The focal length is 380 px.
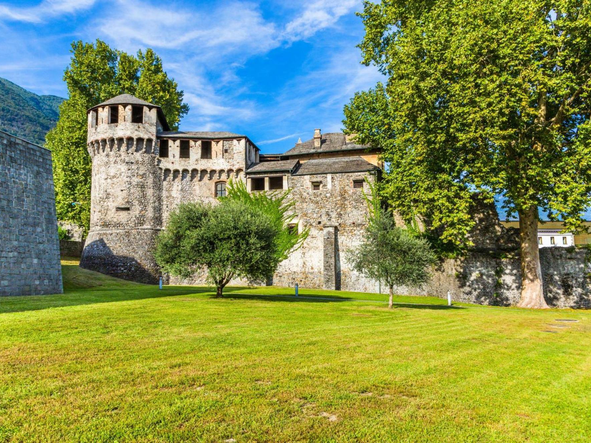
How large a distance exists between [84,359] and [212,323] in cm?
507

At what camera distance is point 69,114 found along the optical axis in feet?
128

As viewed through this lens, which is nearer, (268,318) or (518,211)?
(268,318)

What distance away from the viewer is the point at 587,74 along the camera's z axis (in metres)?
20.9

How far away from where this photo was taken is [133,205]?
35284 mm

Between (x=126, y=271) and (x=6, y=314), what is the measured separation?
2280 centimetres

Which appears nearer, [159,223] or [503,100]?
[503,100]

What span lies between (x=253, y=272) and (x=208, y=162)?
19.1m

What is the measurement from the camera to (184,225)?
2183cm

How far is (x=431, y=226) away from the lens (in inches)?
1014

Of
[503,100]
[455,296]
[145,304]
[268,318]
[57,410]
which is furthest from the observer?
[455,296]

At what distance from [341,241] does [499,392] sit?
27.1m

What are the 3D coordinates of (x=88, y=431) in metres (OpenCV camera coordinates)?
(-2.46, 2.50, 4.56)

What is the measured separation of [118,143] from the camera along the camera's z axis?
35.5 meters

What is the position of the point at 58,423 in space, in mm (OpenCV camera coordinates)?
(-2913, 2485, 4698)

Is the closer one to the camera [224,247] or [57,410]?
[57,410]

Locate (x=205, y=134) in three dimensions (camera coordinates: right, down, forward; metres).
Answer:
(-9.10, -8.87, 38.77)

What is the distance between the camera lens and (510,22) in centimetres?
2127

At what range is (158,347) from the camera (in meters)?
8.71

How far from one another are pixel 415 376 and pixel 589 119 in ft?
68.9

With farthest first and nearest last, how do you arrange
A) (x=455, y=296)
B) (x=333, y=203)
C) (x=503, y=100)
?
(x=333, y=203)
(x=455, y=296)
(x=503, y=100)

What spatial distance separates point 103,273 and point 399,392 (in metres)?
33.4

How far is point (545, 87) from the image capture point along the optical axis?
20438 millimetres
